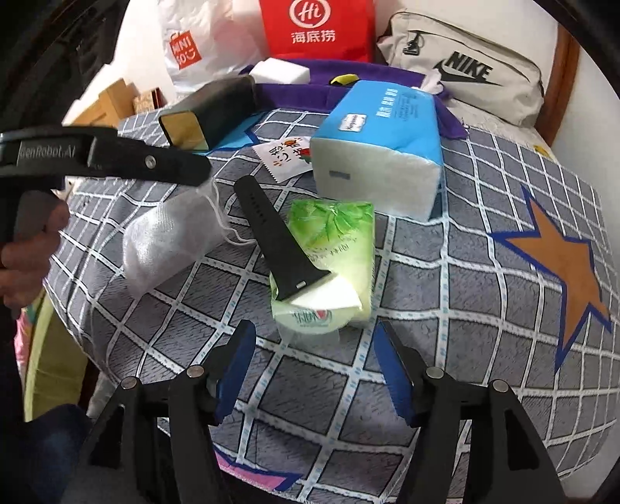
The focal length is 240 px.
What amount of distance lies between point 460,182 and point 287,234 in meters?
0.17

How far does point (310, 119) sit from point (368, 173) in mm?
168

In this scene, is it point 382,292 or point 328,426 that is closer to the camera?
point 328,426

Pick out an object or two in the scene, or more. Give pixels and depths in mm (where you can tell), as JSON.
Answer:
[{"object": "red bag", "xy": [316, 27]}, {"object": "black watch strap", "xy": [271, 236], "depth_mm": 141}, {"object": "grey pouch", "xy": [465, 73]}, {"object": "white shopping bag", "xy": [193, 46]}, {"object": "green tissue pack", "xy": [337, 248], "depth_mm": 130}, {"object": "big blue tissue pack", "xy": [380, 143], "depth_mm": 129}]

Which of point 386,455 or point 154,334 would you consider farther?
point 154,334

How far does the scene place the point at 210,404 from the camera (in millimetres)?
61

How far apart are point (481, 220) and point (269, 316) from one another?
17.9cm

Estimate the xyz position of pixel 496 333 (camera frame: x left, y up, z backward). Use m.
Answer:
(-0.108, -0.041, -0.107)

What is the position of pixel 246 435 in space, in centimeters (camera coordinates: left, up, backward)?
(3.6, -9.1, -9.8)

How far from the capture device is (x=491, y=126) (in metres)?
0.26

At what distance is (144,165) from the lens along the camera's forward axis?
0.267ft

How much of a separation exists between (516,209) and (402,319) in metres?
0.18

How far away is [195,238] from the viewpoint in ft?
0.56

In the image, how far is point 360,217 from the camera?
0.453 ft

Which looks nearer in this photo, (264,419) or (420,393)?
(420,393)

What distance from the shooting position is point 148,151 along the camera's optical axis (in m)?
0.08

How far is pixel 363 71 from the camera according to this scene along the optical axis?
1.117ft

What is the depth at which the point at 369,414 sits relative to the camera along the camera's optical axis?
98 millimetres
